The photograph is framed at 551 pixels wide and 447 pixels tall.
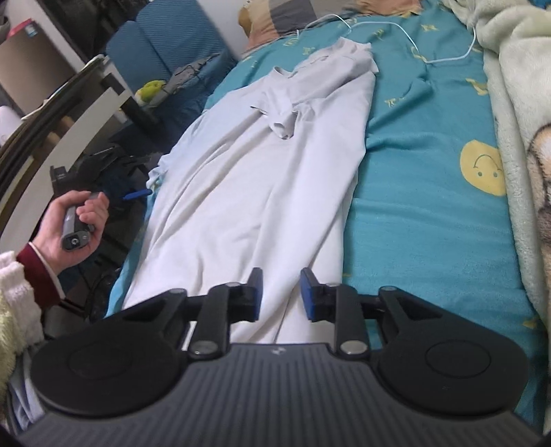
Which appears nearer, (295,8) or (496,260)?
(496,260)

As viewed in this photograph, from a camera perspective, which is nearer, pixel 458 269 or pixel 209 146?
pixel 458 269

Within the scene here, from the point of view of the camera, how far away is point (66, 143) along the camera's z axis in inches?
21.49

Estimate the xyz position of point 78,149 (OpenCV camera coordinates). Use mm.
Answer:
(-616, -198, 584)

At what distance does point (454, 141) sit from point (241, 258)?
11.05 inches

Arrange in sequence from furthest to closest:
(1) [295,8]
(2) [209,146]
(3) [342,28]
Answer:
(1) [295,8]
(3) [342,28]
(2) [209,146]

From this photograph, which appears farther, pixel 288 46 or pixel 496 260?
pixel 288 46

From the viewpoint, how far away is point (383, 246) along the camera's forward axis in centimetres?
21.4

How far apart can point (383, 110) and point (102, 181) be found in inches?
17.70

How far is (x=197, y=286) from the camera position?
27.2 centimetres

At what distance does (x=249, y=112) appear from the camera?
445mm

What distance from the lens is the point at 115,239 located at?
112.2cm

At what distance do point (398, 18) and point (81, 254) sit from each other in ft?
3.170

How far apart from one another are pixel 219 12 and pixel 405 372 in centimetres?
150.8

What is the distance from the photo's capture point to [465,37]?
35.4 cm

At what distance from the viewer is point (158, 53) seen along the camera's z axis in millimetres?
1134

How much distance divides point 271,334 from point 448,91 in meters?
0.412

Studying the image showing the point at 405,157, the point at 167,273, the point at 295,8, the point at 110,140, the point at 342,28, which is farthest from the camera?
the point at 110,140

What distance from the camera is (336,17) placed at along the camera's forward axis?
0.672 metres

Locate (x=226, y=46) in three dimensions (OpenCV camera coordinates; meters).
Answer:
(-0.294, -0.922, 1.176)

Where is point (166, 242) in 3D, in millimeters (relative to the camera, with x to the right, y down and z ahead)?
(-164, 42, 346)

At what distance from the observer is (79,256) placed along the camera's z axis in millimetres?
291

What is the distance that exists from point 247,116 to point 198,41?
1093 mm
